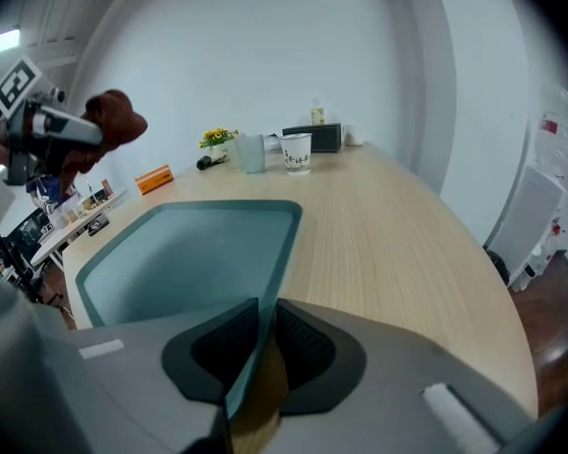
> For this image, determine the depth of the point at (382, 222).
17.8 cm.
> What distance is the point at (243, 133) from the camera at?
82.7 cm.
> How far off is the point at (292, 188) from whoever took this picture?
29.1 cm.
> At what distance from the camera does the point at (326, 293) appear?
11.7 cm.
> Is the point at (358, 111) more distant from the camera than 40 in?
No.
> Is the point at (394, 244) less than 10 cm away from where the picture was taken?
No.
